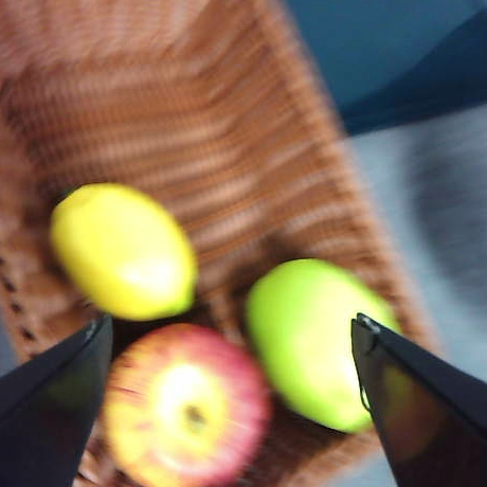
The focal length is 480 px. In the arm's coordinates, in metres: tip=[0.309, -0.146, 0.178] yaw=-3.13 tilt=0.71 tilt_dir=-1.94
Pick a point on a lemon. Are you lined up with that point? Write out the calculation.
Lemon: pixel (123, 251)
Going straight down, the gripper lands at: (171, 362)
Error right in the picture ≈ -0.022 m
Error up in the picture ≈ 0.051 m
Picture right, in the arm's axes = (cos(yaw), sin(yaw)) = (cos(-3.13), sin(-3.13)) = (-1.000, -0.012)
Picture up, in the arm's axes = (-sin(yaw), cos(yaw)) = (0.012, -1.000)
Move = error right × picture right + error up × picture up = -0.022 × (-1.000, -0.012) + 0.051 × (0.012, -1.000) = (0.023, -0.051) m
New position = tip + move = (0.309, -0.146) + (0.023, -0.051) = (0.332, -0.197) m
Distance to move = √(0.023² + (-0.051)²) = 0.056 m
Lined up (within 0.02 m)? 0.056 ≥ 0.02, so no
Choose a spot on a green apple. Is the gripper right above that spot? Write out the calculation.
Green apple: pixel (309, 338)
Going straight down, the gripper lands at: (171, 362)
Error right in the picture ≈ 0.066 m
Error up in the picture ≈ 0.011 m
Picture right, in the arm's axes = (cos(yaw), sin(yaw)) = (cos(-3.13), sin(-3.13)) = (-1.000, -0.012)
Picture up, in the arm's axes = (-sin(yaw), cos(yaw)) = (0.012, -1.000)
Move = error right × picture right + error up × picture up = 0.066 × (-1.000, -0.012) + 0.011 × (0.012, -1.000) = (-0.066, -0.012) m
New position = tip + move = (0.309, -0.146) + (-0.066, -0.012) = (0.243, -0.158) m
Distance to move = √((-0.066)² + (-0.012)²) = 0.067 m
Lined up (within 0.02 m)? 0.067 ≥ 0.02, so no
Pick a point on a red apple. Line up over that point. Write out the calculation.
Red apple: pixel (186, 403)
Going straight down, the gripper lands at: (171, 362)
Error right in the picture ≈ 0.007 m
Error up in the picture ≈ -0.017 m
Picture right, in the arm's axes = (cos(yaw), sin(yaw)) = (cos(-3.13), sin(-3.13)) = (-1.000, -0.012)
Picture up, in the arm's axes = (-sin(yaw), cos(yaw)) = (0.012, -1.000)
Move = error right × picture right + error up × picture up = 0.007 × (-1.000, -0.012) + (-0.017) × (0.012, -1.000) = (-0.007, 0.017) m
New position = tip + move = (0.309, -0.146) + (-0.007, 0.017) = (0.302, -0.129) m
Distance to move = √((-0.007)² + 0.017²) = 0.018 m
Lined up to begin with (within 0.02 m)? 0.018 < 0.02, so yes
